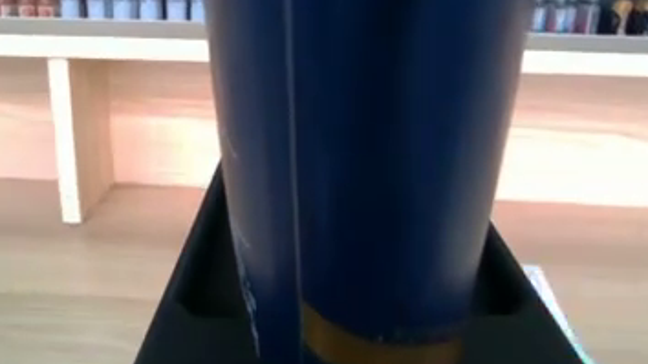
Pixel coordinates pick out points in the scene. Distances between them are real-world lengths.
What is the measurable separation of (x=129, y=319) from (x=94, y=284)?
57 millimetres

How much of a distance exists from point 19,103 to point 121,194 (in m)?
0.161

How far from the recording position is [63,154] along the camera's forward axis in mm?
515

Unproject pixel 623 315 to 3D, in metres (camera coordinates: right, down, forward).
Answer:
(0.209, 0.094, 0.438)

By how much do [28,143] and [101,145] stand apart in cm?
12.3

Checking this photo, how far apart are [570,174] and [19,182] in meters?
0.549

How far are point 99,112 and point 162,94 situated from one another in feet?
0.206

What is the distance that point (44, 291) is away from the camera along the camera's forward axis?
445 millimetres

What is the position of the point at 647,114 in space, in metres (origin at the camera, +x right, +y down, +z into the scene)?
(0.283, -0.060, 0.544)

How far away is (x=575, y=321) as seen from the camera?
0.429 metres

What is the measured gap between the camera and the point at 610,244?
0.531 meters

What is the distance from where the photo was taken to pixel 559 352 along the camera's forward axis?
76mm

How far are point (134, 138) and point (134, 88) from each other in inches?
1.97

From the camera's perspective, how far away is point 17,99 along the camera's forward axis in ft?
1.991

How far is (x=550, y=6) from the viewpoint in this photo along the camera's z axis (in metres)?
1.763

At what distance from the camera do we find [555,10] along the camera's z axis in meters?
1.772

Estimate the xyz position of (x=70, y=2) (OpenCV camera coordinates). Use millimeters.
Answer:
(-851, -598, 1932)

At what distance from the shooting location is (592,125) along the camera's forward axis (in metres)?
0.548
